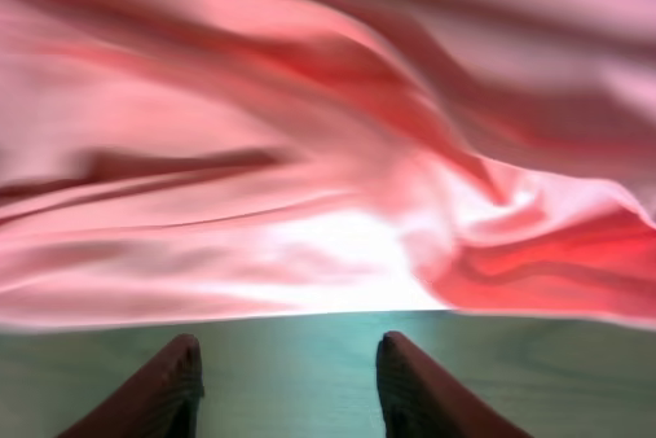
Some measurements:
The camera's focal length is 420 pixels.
Seen from the wrist camera, the pink cloth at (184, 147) sits off the gripper axis vertically, at 2.4 centimetres up.
Projected onto the approach axis, the distance from the fingertips to the pink cloth comes to 7.5 centimetres.
The off-center distance of the pink cloth from the gripper centerline is 3.8 centimetres left.
